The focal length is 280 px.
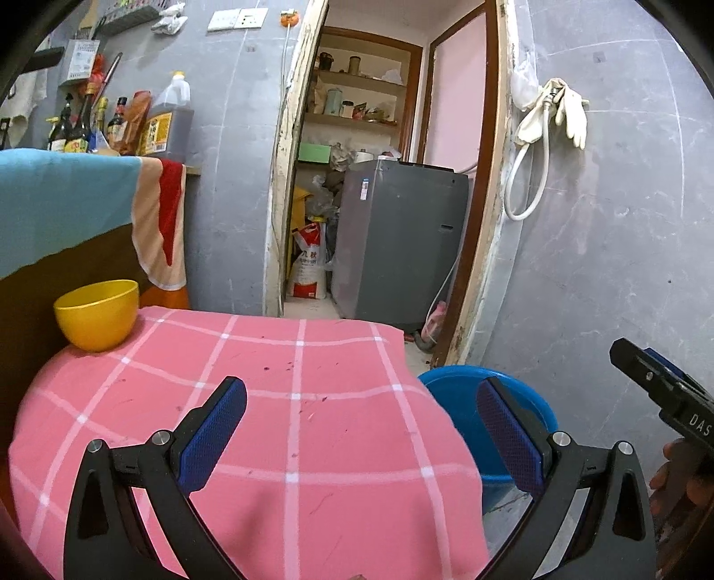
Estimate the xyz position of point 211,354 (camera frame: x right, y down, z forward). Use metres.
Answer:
(-0.182, 0.067, 0.300)

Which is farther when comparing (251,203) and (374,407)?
(251,203)

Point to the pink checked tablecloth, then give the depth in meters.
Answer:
[277,402], 0.253 meters

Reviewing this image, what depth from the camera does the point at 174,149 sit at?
43.3 cm

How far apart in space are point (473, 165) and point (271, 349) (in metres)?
1.277

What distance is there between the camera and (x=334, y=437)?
217 millimetres

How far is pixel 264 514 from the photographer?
13.6 centimetres

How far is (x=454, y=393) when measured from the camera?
498mm

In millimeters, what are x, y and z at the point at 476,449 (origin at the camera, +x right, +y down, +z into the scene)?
(263, 330, 505)

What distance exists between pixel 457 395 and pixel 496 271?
60.0 centimetres

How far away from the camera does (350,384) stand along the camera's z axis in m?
0.289

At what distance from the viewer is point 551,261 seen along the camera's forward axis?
0.729 meters

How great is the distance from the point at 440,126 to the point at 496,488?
185.6cm

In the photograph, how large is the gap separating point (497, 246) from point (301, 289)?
120.4 cm

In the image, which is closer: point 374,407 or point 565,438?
point 565,438

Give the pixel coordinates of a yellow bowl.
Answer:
(96, 315)

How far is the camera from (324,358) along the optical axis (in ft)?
1.097

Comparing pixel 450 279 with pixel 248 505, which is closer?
pixel 248 505

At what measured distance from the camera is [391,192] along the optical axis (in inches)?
43.37
